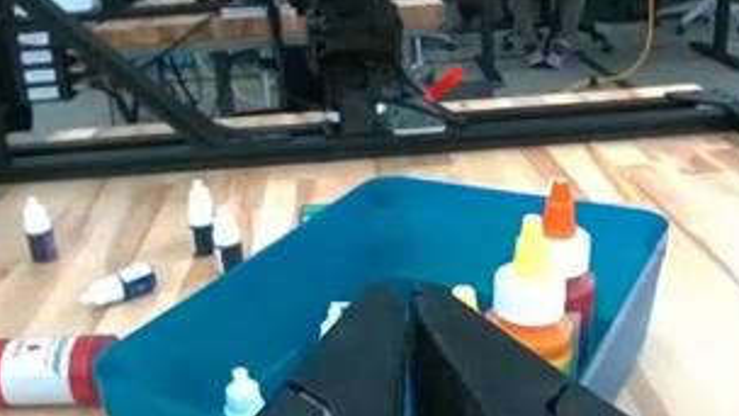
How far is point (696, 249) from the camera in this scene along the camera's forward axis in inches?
21.47

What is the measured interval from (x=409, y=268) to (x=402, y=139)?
248 mm

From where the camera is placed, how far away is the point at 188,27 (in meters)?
1.659

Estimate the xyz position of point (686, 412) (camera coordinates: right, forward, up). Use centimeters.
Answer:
(15.1, 38.4, -9.7)

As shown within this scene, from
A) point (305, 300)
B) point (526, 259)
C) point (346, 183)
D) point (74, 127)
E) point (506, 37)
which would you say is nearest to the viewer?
point (526, 259)

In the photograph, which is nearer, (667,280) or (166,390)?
(166,390)

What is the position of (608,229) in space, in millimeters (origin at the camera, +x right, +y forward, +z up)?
(133, 447, -12)

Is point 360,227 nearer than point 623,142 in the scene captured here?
Yes

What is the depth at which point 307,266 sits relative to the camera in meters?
0.467

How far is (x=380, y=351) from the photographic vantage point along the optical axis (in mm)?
84

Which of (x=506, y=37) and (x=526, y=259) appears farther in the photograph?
(x=506, y=37)

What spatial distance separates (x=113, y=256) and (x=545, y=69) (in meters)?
3.366

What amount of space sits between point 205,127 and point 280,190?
0.118 m

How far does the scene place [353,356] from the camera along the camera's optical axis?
82 mm

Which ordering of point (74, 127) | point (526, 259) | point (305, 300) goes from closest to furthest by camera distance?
1. point (526, 259)
2. point (305, 300)
3. point (74, 127)

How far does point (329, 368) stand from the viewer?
0.260 ft

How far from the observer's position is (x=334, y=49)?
2.403 ft

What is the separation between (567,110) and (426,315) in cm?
74.8

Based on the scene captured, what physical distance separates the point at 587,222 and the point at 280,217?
268 millimetres

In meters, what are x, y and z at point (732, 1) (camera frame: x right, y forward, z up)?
(1.861, 4.102, 1.062)

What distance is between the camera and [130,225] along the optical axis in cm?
64.0

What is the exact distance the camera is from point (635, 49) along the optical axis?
3.990m

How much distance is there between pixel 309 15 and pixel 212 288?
0.389 metres
